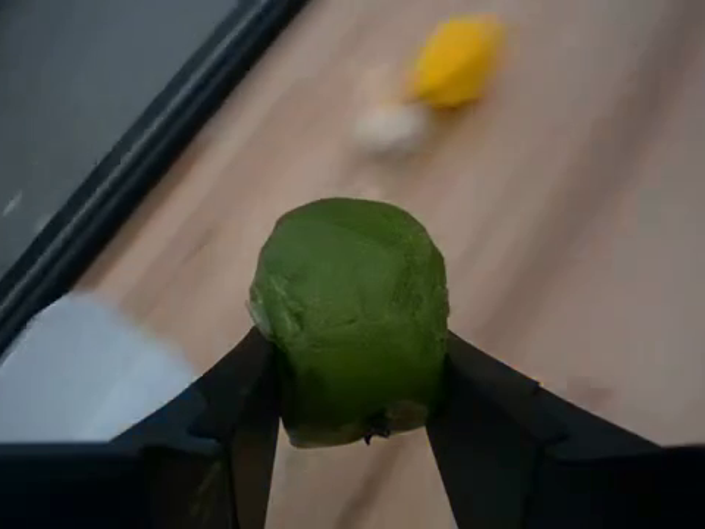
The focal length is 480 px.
**Question:** How much distance separates the camera from the dark green oval fruit near (351, 315)?
**Answer:** Depth: 84mm.

**Question:** What depth would a depth sensor at the camera report for point (74, 271)?
**Answer:** Approximately 320mm.

**Question:** When you look at this picture and think about how far things are from the camera, which would you say is nearer, point (489, 503) or point (698, 50)?
**Answer:** Should be point (489, 503).

**Question:** which is deeper point (688, 318) or point (510, 174)
**Answer:** Point (510, 174), by depth.

**Question:** how far apart point (688, 318) and the dark green oval fruit near (351, 315)
**Answer:** I get 240mm.

**Question:** Determine the distance from point (74, 271) to point (698, 50).
**Answer:** Just about 433mm.

**Question:** Is point (223, 235) nearer than 770mm to the camera or not?
**Answer:** yes

